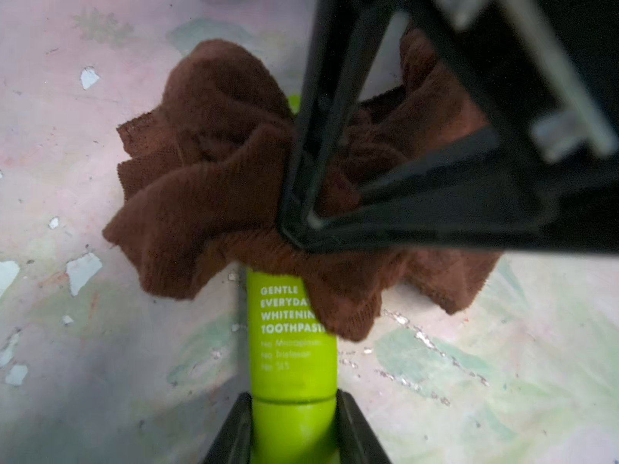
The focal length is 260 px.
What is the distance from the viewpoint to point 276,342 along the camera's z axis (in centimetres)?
8.2

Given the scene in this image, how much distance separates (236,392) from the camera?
9.4cm

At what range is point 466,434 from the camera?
0.329 ft

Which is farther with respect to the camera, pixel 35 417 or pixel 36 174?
pixel 36 174

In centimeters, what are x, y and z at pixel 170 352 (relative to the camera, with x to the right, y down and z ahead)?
(-5.4, 4.4, 9.6)

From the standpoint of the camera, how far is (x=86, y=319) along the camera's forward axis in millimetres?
96

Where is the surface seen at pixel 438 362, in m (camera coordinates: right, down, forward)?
(0.052, 0.050, 0.106)

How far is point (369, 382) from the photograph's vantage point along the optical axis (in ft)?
0.331

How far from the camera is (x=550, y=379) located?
110 mm

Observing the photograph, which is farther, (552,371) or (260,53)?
(260,53)

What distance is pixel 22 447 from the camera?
0.271ft

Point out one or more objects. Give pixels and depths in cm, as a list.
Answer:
- lime-green toothpaste tube (291,361): 8.0 cm

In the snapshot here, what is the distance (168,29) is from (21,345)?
153 mm

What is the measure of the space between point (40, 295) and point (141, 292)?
39mm

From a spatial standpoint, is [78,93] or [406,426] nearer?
[406,426]

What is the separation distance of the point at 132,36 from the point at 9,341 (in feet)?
0.472

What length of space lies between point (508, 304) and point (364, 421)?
8.5 cm

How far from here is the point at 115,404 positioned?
0.293 feet
